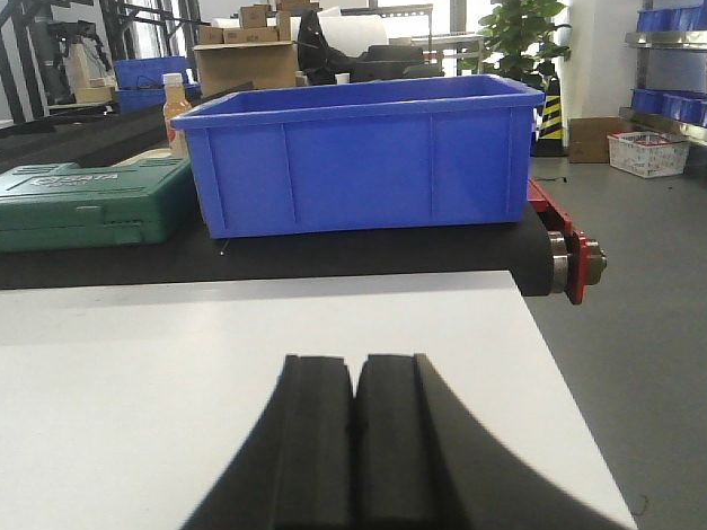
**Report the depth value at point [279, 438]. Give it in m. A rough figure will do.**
0.09 m

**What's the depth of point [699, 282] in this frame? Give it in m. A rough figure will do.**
2.24 m

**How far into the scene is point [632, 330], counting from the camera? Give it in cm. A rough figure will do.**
196 cm

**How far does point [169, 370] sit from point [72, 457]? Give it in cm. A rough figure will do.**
13 cm

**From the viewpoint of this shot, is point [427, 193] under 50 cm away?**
no

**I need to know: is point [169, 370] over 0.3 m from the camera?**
yes

